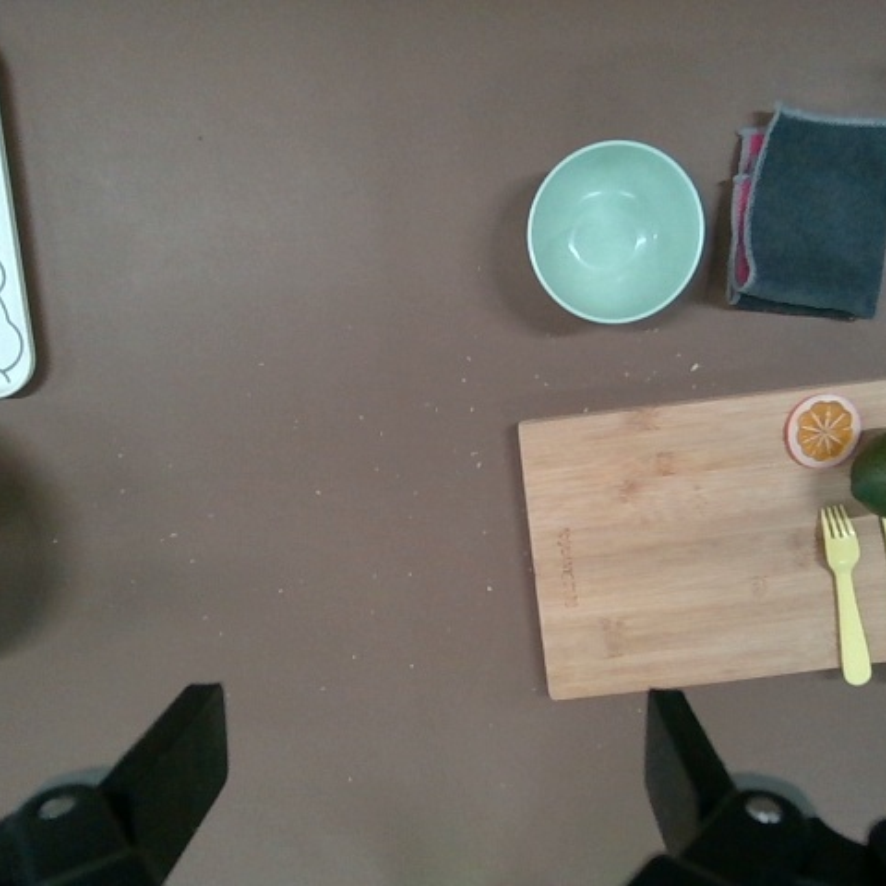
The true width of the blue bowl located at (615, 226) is 5 in.
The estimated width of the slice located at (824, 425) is 2 in.
